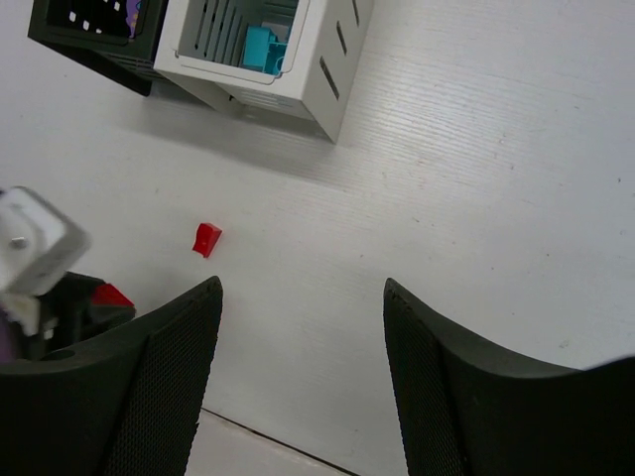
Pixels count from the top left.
Range to the black bin at column 94, row 35? Reply in plain English. Answer: Seen from the camera, the black bin at column 94, row 35 lies at a depth of 266 millimeters.
Range to the surface at column 298, row 384? Reply in plain English. Answer: Seen from the camera, the surface at column 298, row 384 lies at a depth of 379 millimeters.
Range to the red lego at column 205, row 239? Reply in plain English. Answer: Seen from the camera, the red lego at column 205, row 239 lies at a depth of 382 millimeters.
Range to the surface at column 160, row 195? Reply in plain English. Answer: Seen from the camera, the surface at column 160, row 195 lies at a depth of 406 millimeters.
Range to the white bin at column 327, row 74? Reply in plain English. Answer: Seen from the camera, the white bin at column 327, row 74 lies at a depth of 276 millimeters.
Range to the surface at column 314, row 73? Reply in plain English. Answer: Seen from the camera, the surface at column 314, row 73 lies at a depth of 247 millimeters.
